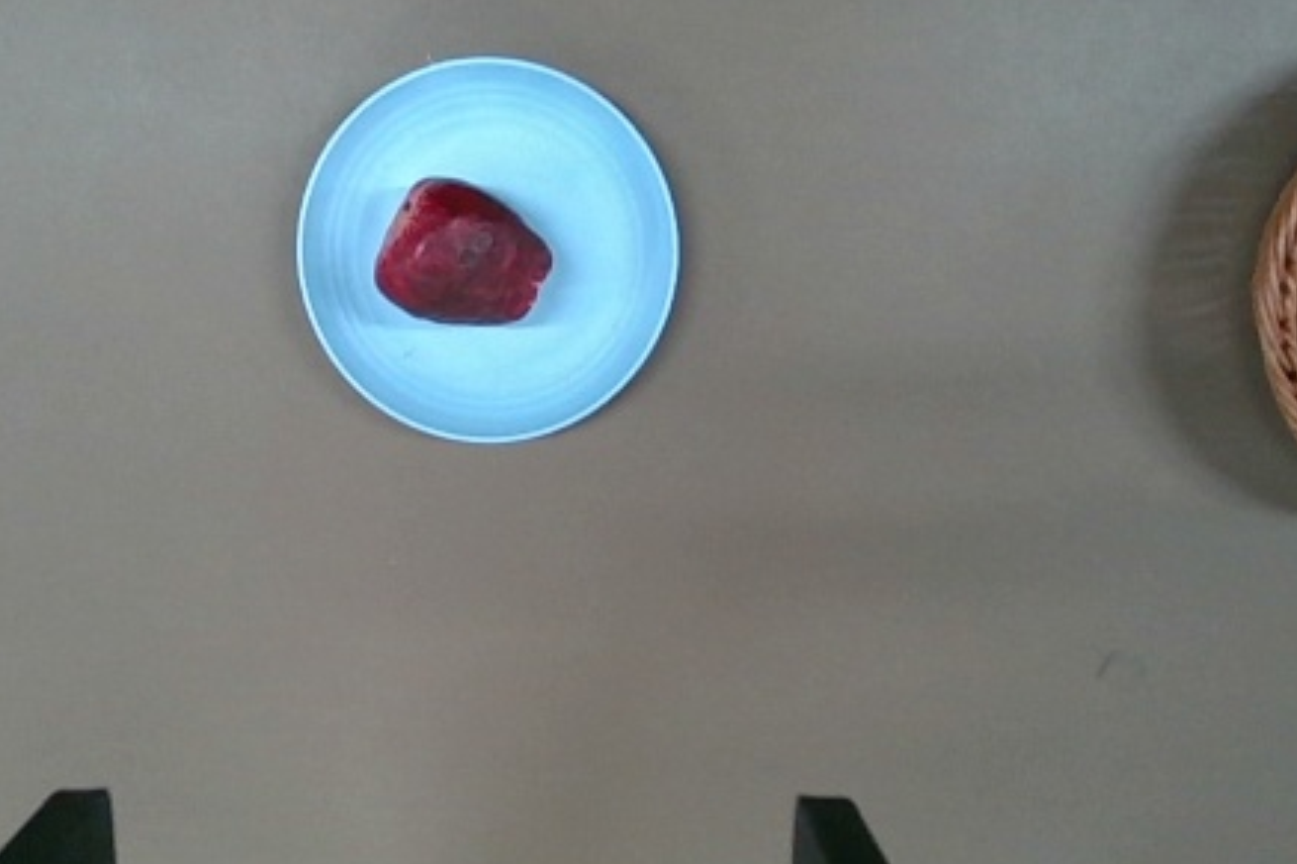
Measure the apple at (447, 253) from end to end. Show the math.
Physical size ≈ 8.0 cm
Endpoints: (393, 226), (537, 298)
Size in the image = √((537 - 393)² + (298 - 226)²) = 161 px
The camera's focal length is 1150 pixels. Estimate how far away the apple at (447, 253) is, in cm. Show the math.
Depth = focal length · physical size / size in the image = 1150 · 8.0 / 161 = 57.1 cm
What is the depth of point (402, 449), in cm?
64.6
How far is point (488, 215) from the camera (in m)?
0.558
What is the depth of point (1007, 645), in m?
0.656
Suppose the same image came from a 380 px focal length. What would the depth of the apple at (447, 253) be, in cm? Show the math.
Depth = focal length · physical size / size in the image = 380 · 8.0 / 161 = 18.9 cm
